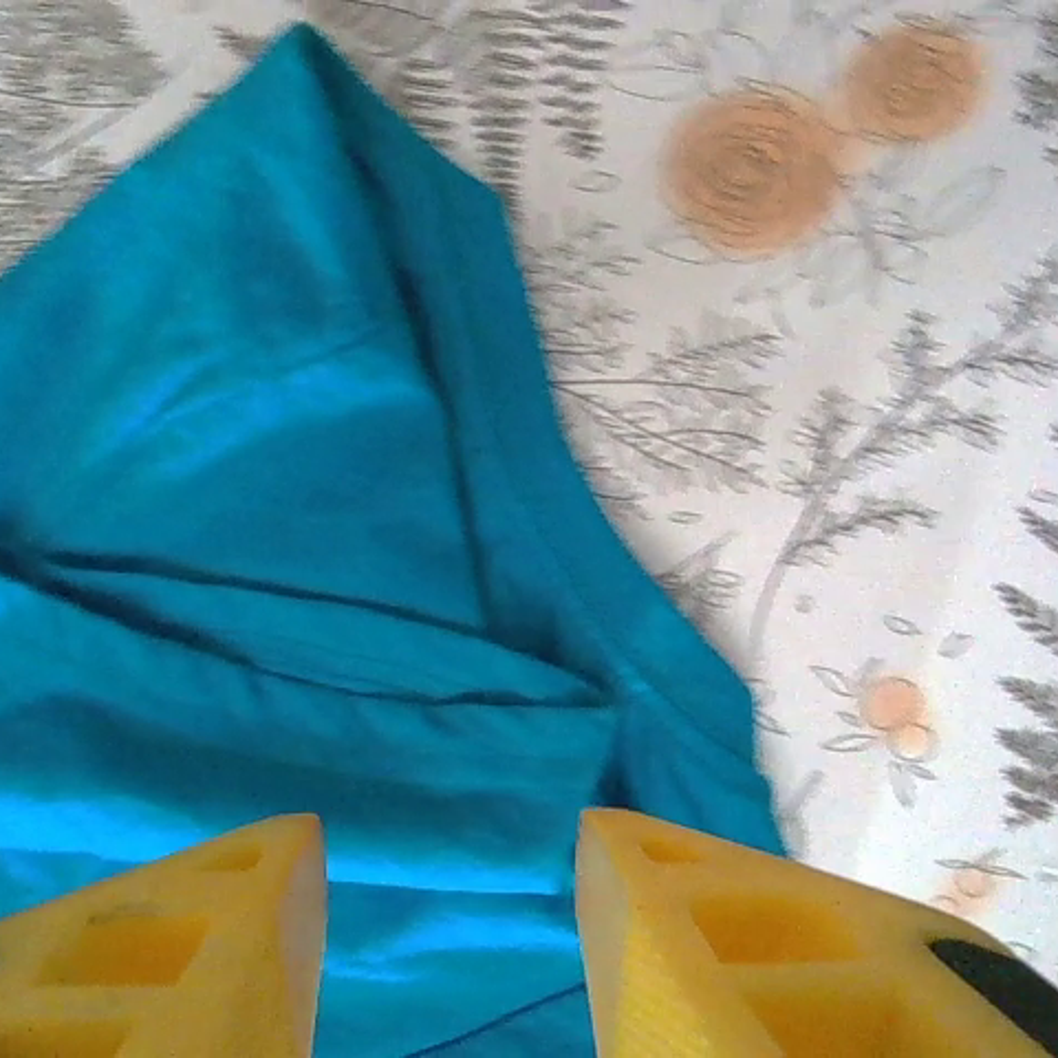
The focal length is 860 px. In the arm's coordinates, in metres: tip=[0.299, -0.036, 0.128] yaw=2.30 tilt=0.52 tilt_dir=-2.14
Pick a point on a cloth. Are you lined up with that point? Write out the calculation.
Cloth: at (217, 534)
Where the gripper would land: (516, 711)
Gap right in the image ≈ -0.070 m
Gap up in the image ≈ 0.042 m
Image right, in the arm's axes = (cos(yaw), sin(yaw)) = (cos(2.30), sin(2.30)) = (-0.666, 0.746)
Image up, in the arm's axes = (-sin(yaw), cos(yaw)) = (-0.746, -0.666)
Move = gap right × image right + gap up × image up = -0.070 × (-0.666, 0.746) + 0.042 × (-0.746, -0.666) = (0.015, -0.080) m
Goal = tip + move = (0.299, -0.036) + (0.015, -0.080) = (0.314, -0.116) m
Length of the move = √(0.015² + (-0.080)²) = 0.081 m
Lined up (within 0.02 m)? 0.081 ≥ 0.02, so no
